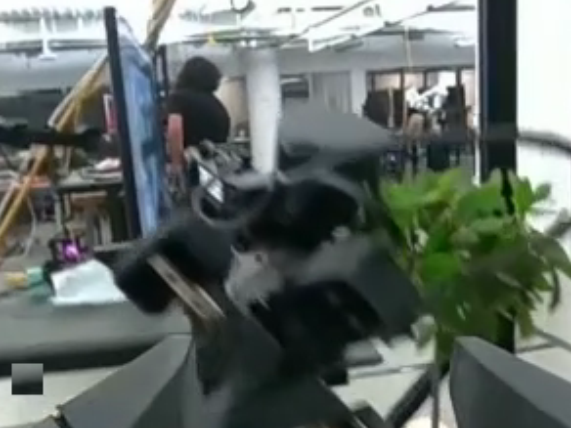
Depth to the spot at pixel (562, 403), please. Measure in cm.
That's 7.8cm.
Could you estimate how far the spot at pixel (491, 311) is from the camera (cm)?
Roughly 61.9cm from the viewpoint.
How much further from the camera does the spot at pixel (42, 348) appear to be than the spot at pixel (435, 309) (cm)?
About 44.3cm further away.
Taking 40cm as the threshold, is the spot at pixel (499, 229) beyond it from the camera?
Yes.
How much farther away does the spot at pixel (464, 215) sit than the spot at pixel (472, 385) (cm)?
By about 52.5cm.
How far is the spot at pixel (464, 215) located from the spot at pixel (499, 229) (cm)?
Roughly 3.6cm in a straight line.
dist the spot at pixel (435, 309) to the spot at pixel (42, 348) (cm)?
Roughly 72.3cm.
